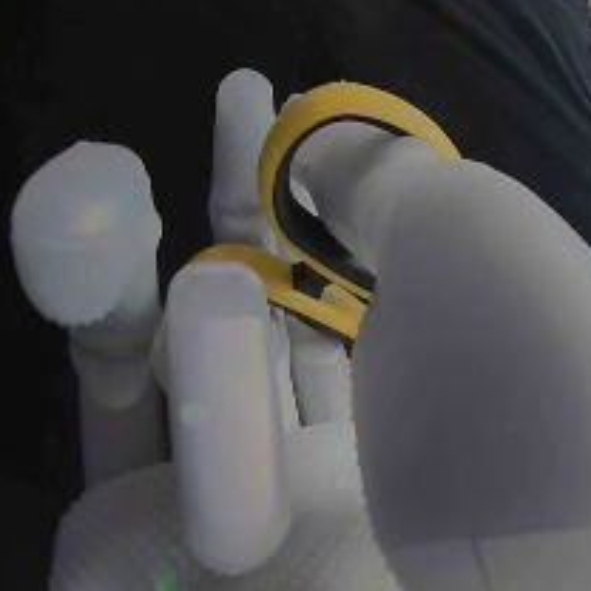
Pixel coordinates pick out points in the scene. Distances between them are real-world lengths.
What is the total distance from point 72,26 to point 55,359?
0.424m

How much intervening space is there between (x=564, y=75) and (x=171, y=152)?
4.347 feet

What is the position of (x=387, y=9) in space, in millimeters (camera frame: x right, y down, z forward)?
(201, -534, 772)

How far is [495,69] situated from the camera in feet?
2.927

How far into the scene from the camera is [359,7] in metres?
0.743

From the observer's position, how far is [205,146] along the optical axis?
58.3 cm

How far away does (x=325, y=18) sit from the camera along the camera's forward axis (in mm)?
703

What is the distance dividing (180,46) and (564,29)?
4.765 feet

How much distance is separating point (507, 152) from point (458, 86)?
19.3cm

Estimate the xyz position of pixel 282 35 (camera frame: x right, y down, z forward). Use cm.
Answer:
(-3.6, -39.1, 66.1)

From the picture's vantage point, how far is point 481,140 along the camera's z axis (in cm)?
82.4

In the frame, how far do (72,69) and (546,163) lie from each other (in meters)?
1.165

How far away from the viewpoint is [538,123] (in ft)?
3.067

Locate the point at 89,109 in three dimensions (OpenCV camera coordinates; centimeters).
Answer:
(-32.7, -21.7, 52.7)

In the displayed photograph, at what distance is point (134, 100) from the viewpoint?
21.78 inches

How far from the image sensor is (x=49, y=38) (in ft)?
1.686

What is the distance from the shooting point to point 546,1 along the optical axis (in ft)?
3.617
